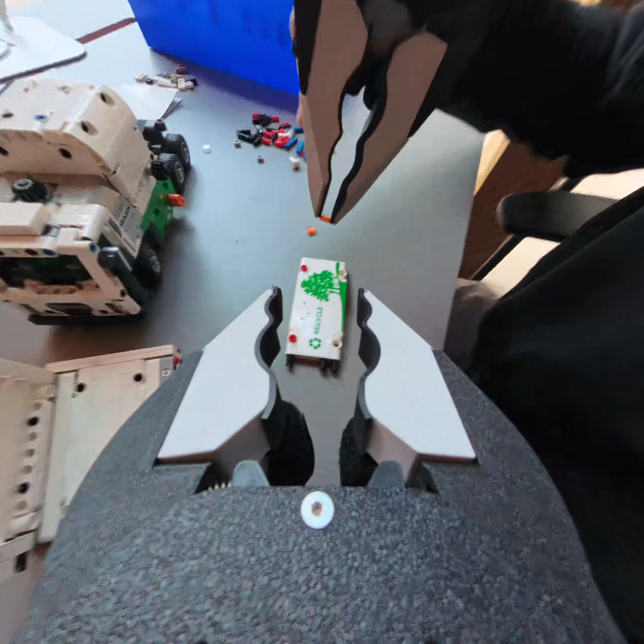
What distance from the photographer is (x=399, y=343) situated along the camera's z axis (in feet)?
0.32

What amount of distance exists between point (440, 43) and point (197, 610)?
0.712 ft

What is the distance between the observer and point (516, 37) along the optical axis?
0.700 ft

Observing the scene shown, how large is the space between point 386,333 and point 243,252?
0.585ft

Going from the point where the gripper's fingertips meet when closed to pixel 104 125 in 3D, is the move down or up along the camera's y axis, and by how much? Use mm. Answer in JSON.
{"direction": "up", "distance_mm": 102}

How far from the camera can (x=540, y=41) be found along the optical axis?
21.7 cm

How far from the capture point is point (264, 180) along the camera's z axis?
0.28 meters

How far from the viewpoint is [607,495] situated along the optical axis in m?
0.17

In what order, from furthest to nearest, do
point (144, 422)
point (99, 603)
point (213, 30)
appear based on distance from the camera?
point (213, 30)
point (144, 422)
point (99, 603)

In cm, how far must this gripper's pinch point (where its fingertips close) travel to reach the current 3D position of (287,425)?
8.4

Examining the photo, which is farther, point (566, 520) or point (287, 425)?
point (287, 425)

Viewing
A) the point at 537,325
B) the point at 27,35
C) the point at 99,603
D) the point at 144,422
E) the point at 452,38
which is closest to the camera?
the point at 99,603

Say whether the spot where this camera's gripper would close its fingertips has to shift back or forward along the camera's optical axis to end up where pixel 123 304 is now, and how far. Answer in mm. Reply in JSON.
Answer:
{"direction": "forward", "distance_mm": 21}

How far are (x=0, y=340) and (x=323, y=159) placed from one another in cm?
25.0

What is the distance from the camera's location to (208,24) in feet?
1.13

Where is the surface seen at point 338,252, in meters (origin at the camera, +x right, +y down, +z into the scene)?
(0.016, -0.064, 0.248)

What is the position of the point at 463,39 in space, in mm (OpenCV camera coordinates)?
(70, -139, 133)

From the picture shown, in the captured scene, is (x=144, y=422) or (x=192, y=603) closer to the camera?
(x=192, y=603)

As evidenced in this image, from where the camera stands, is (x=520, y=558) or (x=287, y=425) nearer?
(x=520, y=558)

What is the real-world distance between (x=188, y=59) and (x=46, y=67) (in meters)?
0.18

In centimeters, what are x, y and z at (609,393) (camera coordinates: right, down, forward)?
(18.9, 4.7, 17.8)

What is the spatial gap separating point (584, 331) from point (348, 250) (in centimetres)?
19.5

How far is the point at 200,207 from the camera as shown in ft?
0.85

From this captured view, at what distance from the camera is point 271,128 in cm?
32.4

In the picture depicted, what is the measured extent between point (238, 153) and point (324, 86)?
0.20 metres

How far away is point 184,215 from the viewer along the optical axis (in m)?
0.25

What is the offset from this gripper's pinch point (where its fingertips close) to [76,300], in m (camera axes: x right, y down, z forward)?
(-0.150, 0.001, 0.012)
